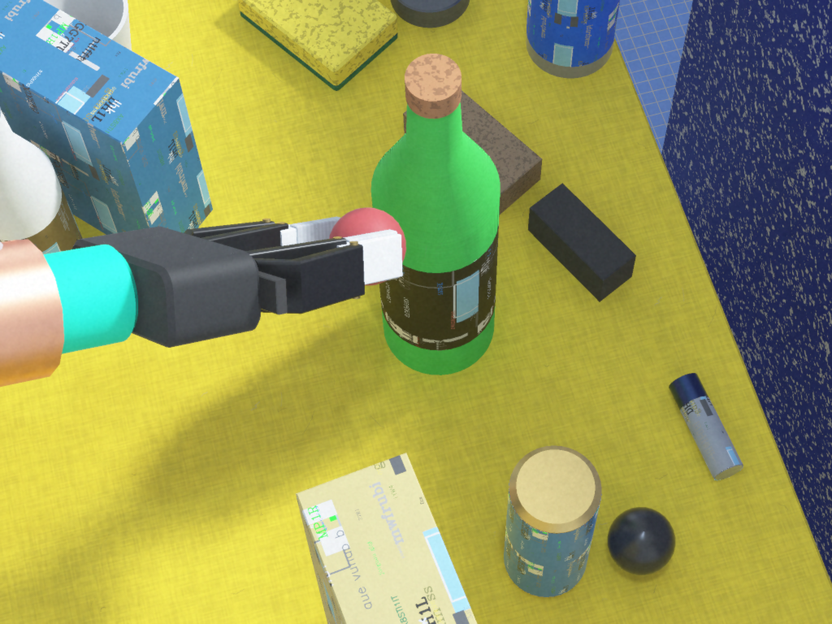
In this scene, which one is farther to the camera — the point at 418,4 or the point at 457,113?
the point at 418,4

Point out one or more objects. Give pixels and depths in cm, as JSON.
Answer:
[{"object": "can", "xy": [550, 520], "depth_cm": 97.2}, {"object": "ball", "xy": [641, 541], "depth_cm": 106.2}]

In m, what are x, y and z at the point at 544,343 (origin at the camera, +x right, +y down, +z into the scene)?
(0.087, 0.021, 1.168)

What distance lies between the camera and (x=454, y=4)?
1267mm

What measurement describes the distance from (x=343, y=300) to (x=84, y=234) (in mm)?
391

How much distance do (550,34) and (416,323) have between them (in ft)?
0.850

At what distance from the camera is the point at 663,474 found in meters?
1.125

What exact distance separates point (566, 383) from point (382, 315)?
0.132 m

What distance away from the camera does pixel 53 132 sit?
1.106 m

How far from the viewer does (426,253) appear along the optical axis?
1.003 meters

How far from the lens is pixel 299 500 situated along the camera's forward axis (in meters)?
0.816

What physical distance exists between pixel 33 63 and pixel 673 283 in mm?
452

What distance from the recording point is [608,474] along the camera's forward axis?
44.32 inches

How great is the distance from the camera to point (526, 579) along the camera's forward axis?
1.064m

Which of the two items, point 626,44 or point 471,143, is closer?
point 471,143

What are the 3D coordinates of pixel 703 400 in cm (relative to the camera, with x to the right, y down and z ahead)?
(18.8, 5.8, 112.5)

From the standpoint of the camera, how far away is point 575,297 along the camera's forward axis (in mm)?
1183
